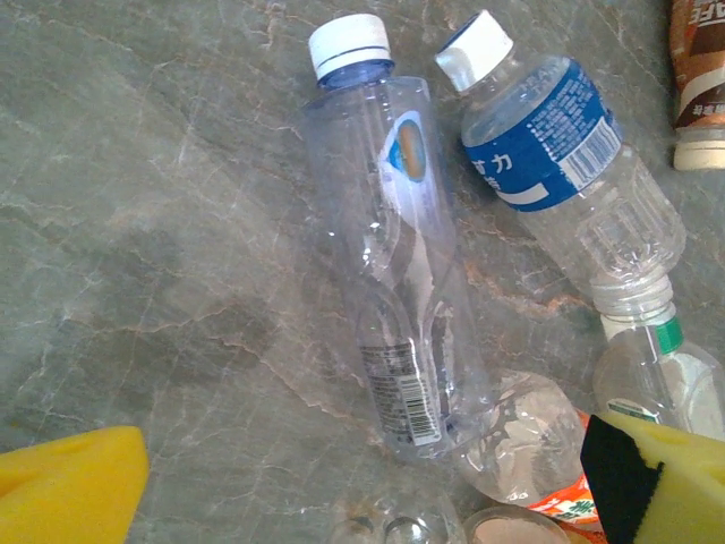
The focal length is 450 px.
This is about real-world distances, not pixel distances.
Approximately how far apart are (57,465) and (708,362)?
1.058 feet

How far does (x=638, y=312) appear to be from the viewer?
25.1 cm

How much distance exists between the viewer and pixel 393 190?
17.0 cm

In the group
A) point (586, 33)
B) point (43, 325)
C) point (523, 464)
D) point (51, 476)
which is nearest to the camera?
point (51, 476)

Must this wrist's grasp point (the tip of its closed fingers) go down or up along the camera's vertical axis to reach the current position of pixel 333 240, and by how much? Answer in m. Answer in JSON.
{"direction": "up", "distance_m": 0.048}

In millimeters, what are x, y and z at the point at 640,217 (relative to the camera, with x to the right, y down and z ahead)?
(139, -27, 217)

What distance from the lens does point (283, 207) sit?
0.202 metres

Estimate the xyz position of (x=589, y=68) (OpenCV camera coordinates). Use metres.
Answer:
(0.152, -0.134, 0.289)

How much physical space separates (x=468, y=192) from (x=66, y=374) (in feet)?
0.681

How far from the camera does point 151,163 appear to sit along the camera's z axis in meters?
0.178

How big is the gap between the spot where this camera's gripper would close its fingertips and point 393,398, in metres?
0.089

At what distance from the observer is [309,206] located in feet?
0.681

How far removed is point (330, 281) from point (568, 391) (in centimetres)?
18.2

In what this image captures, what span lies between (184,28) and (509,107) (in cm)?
14.3

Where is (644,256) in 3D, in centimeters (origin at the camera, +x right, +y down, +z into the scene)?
(14.6, -0.8, 22.5)

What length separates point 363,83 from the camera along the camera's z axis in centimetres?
16.8

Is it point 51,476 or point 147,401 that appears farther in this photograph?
point 147,401

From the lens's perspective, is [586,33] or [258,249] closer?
[258,249]

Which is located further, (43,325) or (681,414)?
(681,414)

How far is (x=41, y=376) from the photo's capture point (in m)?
0.164

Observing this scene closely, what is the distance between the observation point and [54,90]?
16.4 centimetres

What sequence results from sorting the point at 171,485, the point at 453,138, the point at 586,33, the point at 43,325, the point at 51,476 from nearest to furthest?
1. the point at 51,476
2. the point at 43,325
3. the point at 171,485
4. the point at 453,138
5. the point at 586,33

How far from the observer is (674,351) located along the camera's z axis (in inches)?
10.03

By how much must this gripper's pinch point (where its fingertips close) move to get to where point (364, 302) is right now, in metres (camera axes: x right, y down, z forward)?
(0.002, -0.023, 0.085)

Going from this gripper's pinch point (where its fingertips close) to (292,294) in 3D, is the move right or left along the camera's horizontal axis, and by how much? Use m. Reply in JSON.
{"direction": "left", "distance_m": 0.031}

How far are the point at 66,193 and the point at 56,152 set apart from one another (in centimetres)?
1.5

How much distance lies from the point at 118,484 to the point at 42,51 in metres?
0.160
